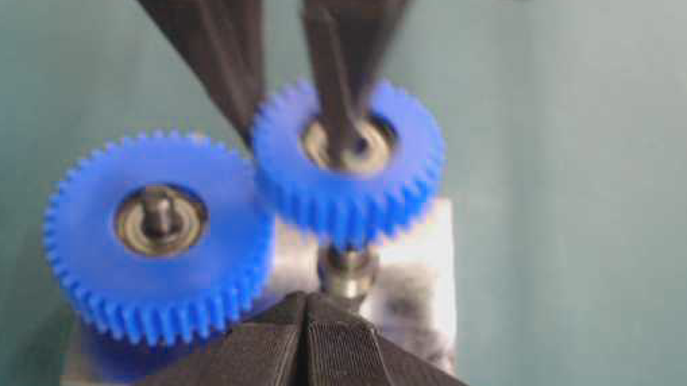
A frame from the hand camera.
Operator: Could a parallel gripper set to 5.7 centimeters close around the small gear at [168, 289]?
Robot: no
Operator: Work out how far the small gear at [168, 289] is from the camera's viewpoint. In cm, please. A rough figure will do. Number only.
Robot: 27
